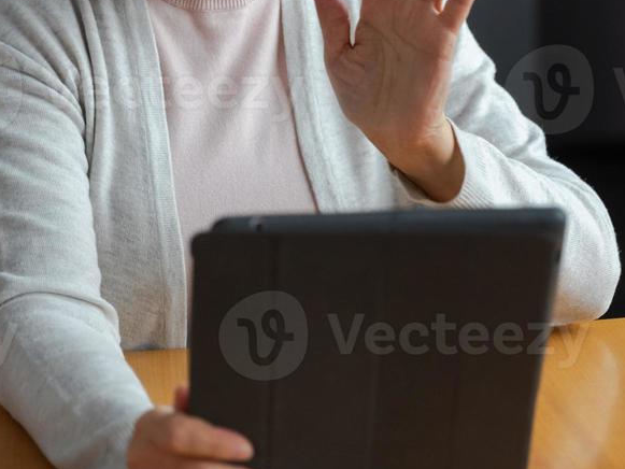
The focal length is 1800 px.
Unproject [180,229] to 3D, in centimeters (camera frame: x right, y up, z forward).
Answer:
(-12, 0, 160)

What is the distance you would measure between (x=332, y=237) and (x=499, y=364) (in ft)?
0.46

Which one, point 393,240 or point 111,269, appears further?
point 111,269

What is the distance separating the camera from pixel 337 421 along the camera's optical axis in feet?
3.68

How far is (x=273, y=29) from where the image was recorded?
5.61 feet

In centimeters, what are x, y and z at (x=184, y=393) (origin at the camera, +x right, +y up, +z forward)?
(-8, -10, 114)

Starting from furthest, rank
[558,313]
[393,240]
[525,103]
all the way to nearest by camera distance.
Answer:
[525,103] > [558,313] > [393,240]

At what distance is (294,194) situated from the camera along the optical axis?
1658 millimetres

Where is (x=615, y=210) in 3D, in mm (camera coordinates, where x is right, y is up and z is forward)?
(673, 54, 3976)

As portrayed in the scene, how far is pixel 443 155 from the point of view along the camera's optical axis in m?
1.46

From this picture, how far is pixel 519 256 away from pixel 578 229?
1.47 ft

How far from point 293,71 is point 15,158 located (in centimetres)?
31

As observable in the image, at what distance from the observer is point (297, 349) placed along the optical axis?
1091mm

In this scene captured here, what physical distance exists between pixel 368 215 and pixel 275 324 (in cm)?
9

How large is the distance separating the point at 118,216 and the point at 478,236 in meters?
0.59

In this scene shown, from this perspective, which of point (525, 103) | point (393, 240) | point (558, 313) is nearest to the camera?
point (393, 240)

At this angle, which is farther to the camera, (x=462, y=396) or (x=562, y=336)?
(x=562, y=336)

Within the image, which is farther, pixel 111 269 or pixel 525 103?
pixel 525 103

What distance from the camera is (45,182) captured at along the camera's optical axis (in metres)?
1.49

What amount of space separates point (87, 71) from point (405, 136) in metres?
0.31

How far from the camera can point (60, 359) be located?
4.30 ft

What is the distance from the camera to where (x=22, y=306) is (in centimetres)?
138

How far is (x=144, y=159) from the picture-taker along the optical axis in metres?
1.60
